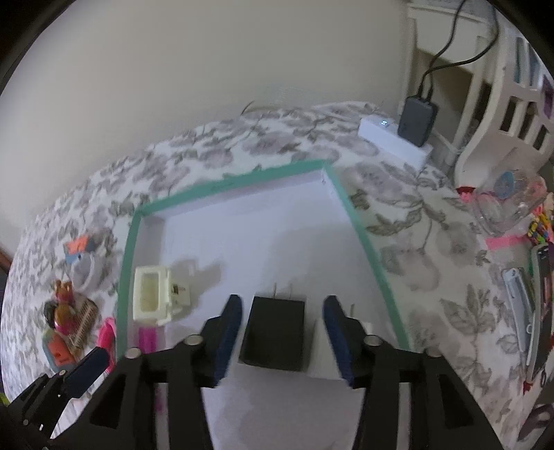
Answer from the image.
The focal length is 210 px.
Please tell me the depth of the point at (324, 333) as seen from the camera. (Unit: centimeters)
about 13.1 cm
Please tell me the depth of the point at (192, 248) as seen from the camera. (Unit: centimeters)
about 20.7 cm
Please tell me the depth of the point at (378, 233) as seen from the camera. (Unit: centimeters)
about 19.8 cm
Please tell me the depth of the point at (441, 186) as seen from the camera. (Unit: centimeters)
about 22.8 cm
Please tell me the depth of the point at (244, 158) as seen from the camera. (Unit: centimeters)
about 27.9 cm
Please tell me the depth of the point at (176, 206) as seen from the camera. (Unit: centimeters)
about 22.4 cm
